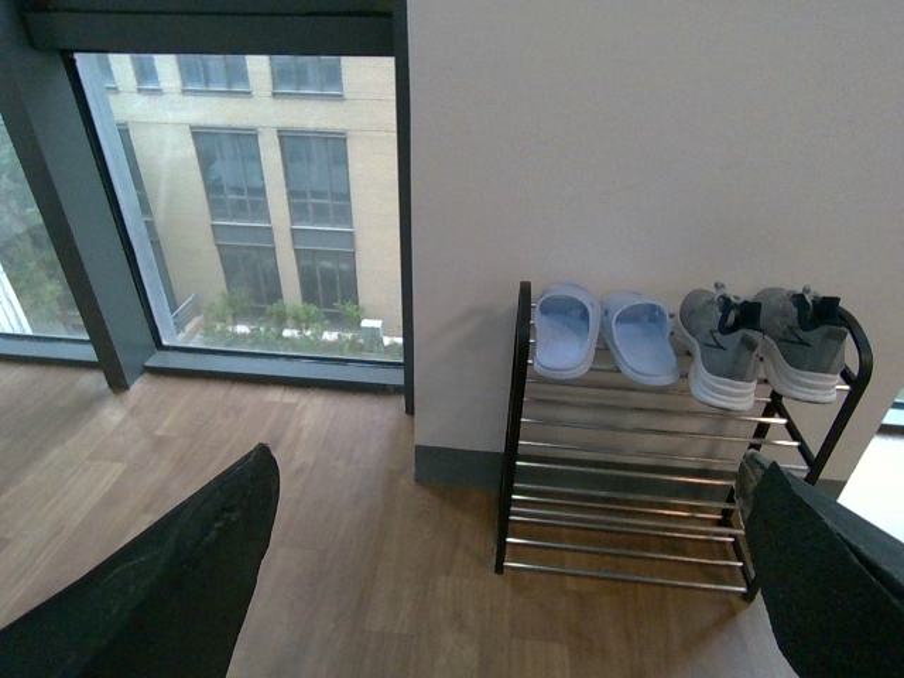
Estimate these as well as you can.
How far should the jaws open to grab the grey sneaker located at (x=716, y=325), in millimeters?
108
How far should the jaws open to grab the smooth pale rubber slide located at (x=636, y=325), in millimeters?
94
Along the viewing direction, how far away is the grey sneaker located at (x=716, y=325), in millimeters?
771
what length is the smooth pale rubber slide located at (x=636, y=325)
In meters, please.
0.143
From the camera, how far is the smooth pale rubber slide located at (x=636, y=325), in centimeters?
85.0
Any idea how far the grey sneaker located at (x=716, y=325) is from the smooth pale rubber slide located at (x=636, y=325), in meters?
0.117
